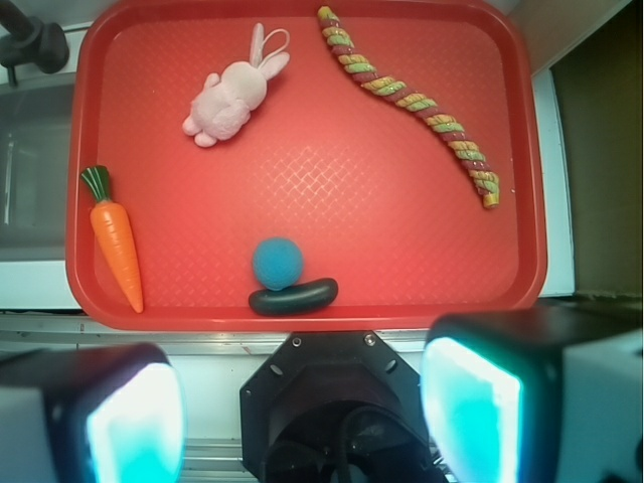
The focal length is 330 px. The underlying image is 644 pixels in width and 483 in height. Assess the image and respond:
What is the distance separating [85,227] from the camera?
0.267 metres

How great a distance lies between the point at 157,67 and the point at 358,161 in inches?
7.83

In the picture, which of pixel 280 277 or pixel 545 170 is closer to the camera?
pixel 280 277

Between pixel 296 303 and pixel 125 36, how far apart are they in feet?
0.945

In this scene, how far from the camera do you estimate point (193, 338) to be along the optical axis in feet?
0.906

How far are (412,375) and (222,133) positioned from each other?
0.250m

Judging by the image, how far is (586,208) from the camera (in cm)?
29.4

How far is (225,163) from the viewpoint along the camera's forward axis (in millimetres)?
285

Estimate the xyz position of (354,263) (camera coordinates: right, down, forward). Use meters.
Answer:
(0.042, 0.014, 0.284)

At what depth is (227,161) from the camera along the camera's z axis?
28.5cm

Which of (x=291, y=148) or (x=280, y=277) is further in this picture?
(x=291, y=148)

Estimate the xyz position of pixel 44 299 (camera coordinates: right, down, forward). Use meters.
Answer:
(-0.231, 0.047, 0.278)

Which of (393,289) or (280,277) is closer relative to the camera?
(280,277)

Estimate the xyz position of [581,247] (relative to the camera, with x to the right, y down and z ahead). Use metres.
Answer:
(0.264, 0.001, 0.300)

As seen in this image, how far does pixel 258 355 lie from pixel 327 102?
0.747 ft

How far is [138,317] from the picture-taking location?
266mm

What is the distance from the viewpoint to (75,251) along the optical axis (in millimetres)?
261

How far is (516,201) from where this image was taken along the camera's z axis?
292 millimetres

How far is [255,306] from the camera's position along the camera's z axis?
0.864 feet

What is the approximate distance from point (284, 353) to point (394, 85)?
9.66 inches

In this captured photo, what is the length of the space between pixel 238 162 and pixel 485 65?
9.77 inches
